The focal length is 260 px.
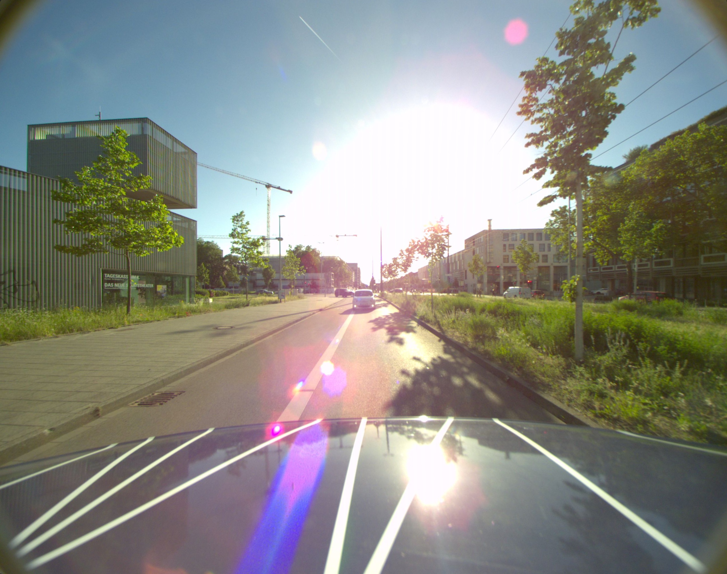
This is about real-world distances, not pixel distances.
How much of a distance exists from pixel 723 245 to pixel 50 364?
45.6 metres

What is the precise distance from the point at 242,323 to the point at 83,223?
6469 millimetres

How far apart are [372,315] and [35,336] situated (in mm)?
12636

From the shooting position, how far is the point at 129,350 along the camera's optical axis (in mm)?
6609

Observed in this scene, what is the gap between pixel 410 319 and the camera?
502 inches

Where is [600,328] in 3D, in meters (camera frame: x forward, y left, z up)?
(5.40, -4.99, -0.81)

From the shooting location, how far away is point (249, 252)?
78.7ft

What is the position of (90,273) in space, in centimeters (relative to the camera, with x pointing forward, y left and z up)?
(1450, 1559, 95)

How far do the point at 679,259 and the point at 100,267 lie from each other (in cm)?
5709

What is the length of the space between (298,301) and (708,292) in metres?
50.8

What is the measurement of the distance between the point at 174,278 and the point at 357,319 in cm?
1622

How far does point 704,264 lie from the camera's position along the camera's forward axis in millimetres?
29167

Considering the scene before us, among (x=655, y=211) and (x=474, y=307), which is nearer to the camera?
(x=474, y=307)

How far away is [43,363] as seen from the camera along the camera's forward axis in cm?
538

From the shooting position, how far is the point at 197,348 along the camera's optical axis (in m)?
6.99

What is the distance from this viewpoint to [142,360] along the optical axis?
5827mm

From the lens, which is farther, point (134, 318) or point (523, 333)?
point (134, 318)

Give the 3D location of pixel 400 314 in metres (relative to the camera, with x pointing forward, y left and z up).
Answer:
(15.16, -2.11, -1.48)

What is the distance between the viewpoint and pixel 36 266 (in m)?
12.3

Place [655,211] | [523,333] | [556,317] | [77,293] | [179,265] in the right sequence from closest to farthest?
[523,333]
[556,317]
[77,293]
[179,265]
[655,211]

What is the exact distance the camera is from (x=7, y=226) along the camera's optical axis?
1134 centimetres

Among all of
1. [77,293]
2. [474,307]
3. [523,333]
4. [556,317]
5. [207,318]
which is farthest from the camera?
[77,293]

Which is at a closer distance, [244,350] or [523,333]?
[523,333]
